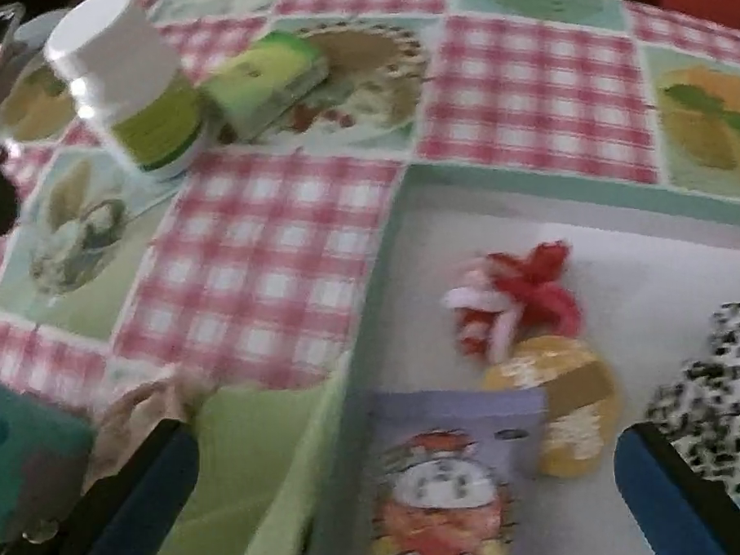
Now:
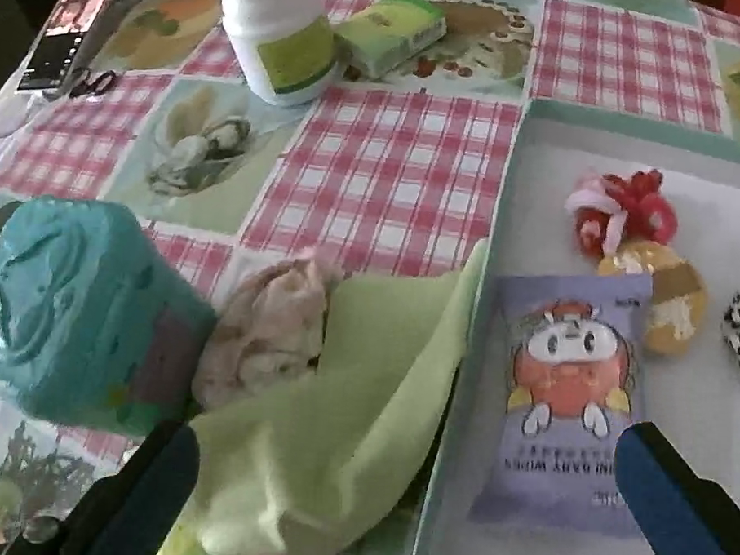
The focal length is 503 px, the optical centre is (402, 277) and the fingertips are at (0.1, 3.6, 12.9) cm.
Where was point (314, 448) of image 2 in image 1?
out of view
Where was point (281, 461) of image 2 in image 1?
out of view
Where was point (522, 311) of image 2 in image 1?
[390, 441]
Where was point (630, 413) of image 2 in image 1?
out of view
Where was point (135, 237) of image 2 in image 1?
out of view
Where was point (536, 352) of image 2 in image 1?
[402, 495]
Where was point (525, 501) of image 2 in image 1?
out of view
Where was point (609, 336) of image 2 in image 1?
[484, 480]
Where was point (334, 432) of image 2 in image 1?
out of view
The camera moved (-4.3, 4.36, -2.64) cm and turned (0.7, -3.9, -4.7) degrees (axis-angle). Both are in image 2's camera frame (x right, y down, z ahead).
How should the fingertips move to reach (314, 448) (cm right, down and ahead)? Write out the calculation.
Match in image 1: out of view, so can't triangulate
Estimated depth ≈ 15.1 cm
Right of the camera ≈ -2.8 cm
Down from the camera ≈ 5.4 cm
Offset = (right, down, depth) − fingertips = (-2.8, 5.4, 15.1) − (0.1, 3.6, 12.9) = (-2.9, 1.8, 2.2) cm
Between the fingers? no
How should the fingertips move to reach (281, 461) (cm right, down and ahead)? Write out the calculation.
Match in image 1: out of view, so can't triangulate
Estimated depth ≈ 14.6 cm
Right of the camera ≈ -3.8 cm
Down from the camera ≈ 5.7 cm
Offset = (right, down, depth) − fingertips = (-3.8, 5.7, 14.6) − (0.1, 3.6, 12.9) = (-3.9, 2.1, 1.7) cm
Between the fingers? no
